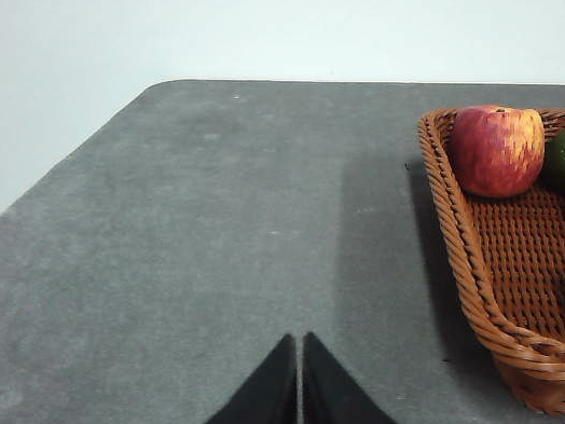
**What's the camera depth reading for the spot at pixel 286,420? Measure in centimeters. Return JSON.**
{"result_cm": 9.6}

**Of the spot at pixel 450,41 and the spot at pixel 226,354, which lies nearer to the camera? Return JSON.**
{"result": "spot at pixel 226,354"}

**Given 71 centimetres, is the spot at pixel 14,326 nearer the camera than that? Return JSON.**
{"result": true}

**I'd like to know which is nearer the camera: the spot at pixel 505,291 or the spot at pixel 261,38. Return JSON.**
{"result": "spot at pixel 505,291"}

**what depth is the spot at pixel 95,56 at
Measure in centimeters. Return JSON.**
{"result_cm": 71.5}

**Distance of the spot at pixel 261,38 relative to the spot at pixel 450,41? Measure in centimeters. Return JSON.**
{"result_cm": 25.4}

